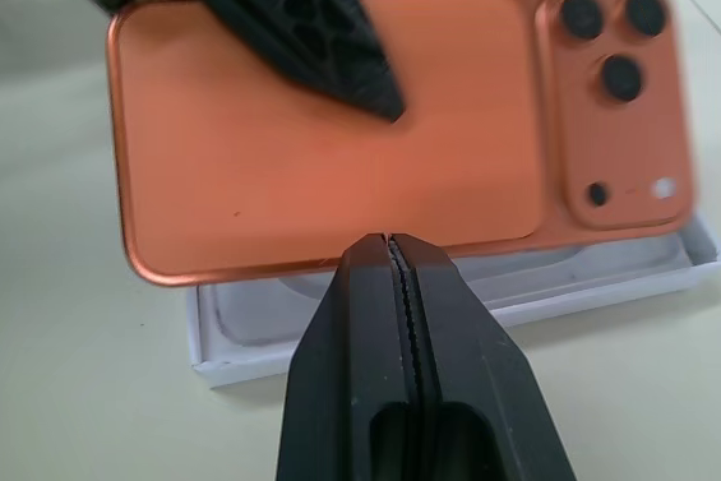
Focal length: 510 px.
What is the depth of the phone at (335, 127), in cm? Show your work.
Physical span ≈ 15.0 cm
Opposite edges: (115, 148), (680, 96)
Span in the image = sqrt((680 - 115)^2 + (148 - 96)^2) = 567 px
Depth = focal length * physical span / span in the image = 510 * 15.0 / 567 = 13.5 cm
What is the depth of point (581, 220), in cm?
13.1
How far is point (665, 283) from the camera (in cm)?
18.2
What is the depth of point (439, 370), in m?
0.060
